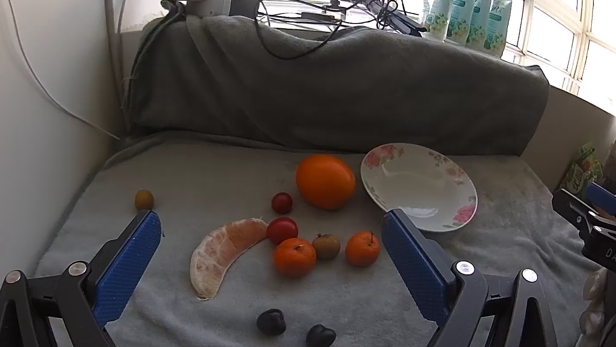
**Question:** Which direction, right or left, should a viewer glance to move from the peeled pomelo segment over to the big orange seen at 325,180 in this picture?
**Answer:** right

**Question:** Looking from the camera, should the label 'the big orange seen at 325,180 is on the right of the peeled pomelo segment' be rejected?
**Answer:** no

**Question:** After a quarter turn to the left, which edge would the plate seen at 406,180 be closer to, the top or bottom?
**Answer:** top

